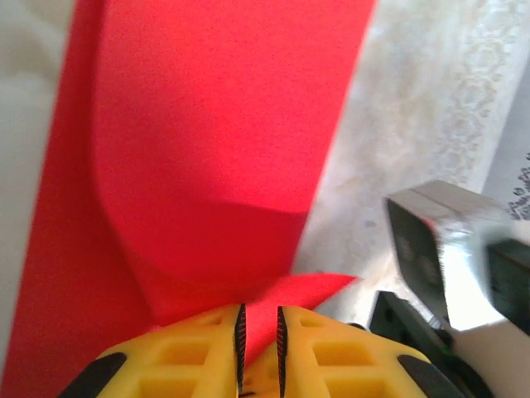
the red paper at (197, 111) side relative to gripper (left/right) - left
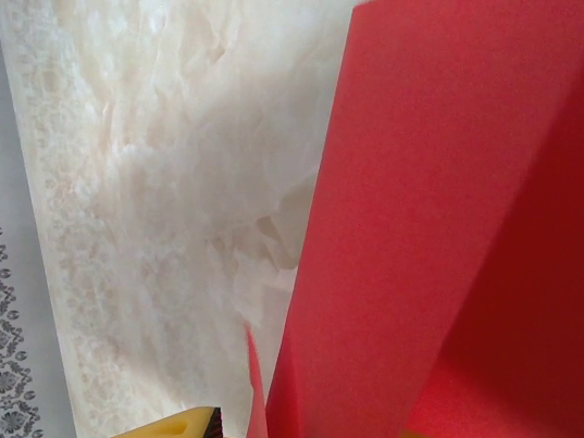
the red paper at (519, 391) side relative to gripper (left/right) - right
